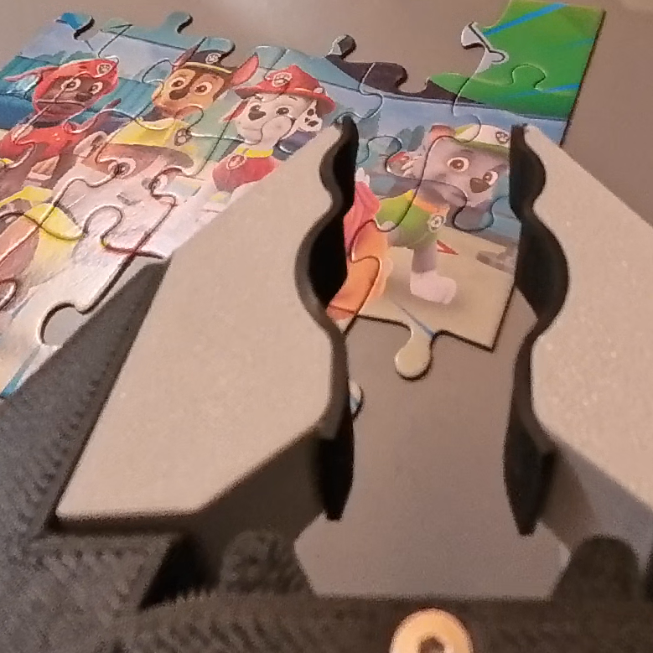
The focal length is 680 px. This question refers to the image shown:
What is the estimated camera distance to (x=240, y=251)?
0.10 metres

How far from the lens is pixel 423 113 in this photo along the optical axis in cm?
25.6

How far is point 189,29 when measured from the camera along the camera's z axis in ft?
1.05

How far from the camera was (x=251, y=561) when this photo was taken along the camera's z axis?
0.216 feet

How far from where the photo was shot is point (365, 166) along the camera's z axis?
0.25 meters

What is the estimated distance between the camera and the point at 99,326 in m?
0.09

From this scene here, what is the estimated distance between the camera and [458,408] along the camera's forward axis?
19.7 cm
